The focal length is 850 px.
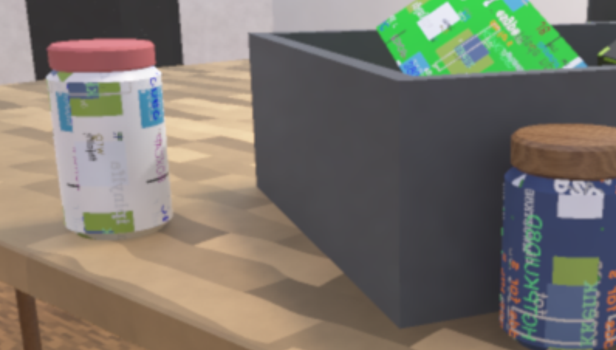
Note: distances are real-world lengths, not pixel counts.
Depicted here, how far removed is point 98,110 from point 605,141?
0.315m

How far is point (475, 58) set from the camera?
513 millimetres

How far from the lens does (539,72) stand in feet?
1.317

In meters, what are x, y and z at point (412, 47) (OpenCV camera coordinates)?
(0.068, -0.083, 0.551)

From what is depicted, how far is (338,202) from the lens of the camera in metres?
0.482

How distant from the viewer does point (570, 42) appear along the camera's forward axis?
2.377 feet

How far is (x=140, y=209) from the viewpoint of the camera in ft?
1.828

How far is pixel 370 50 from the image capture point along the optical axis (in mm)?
675

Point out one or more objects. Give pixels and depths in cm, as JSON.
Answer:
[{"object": "jar", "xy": [109, 138], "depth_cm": 54.1}]

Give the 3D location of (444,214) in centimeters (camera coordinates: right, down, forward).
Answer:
(6.6, 1.9, 39.9)

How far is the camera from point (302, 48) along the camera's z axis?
53.0cm

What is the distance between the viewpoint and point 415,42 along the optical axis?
0.552 meters
